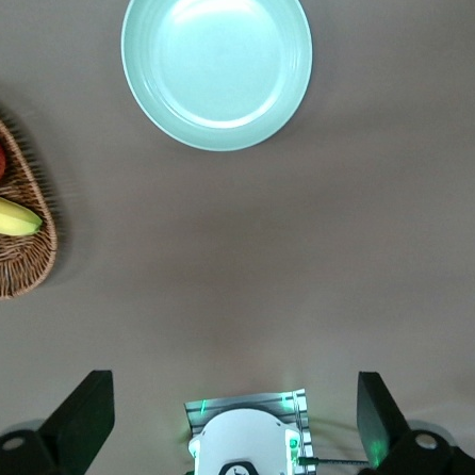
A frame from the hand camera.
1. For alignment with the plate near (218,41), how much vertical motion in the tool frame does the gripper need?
Up 23.2 centimetres
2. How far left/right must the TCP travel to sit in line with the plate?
Left 3.8 centimetres
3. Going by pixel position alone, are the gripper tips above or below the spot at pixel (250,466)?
Above
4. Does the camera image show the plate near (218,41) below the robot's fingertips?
No
